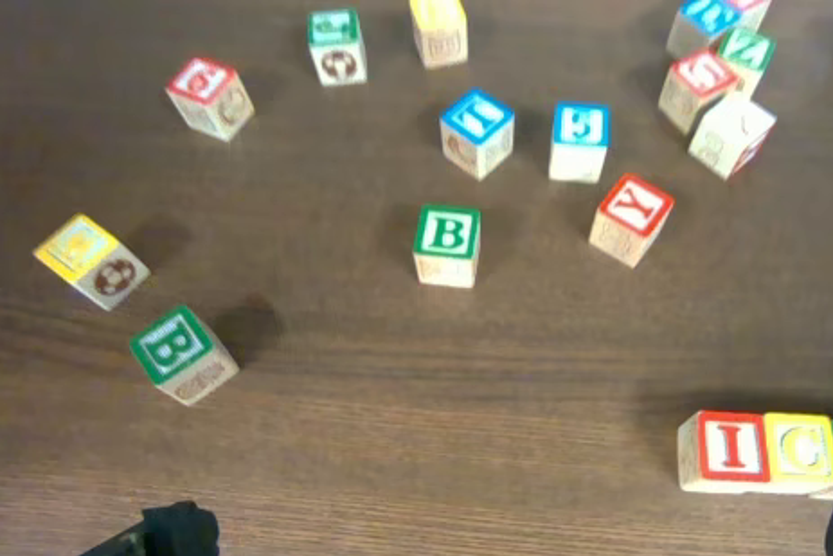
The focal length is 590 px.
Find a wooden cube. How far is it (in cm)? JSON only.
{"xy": [637, 206], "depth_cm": 30.4}
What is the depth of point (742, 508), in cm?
27.1
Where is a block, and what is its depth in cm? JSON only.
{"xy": [81, 252], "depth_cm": 28.8}
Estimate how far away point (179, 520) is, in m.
0.083
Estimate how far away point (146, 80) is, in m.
0.379
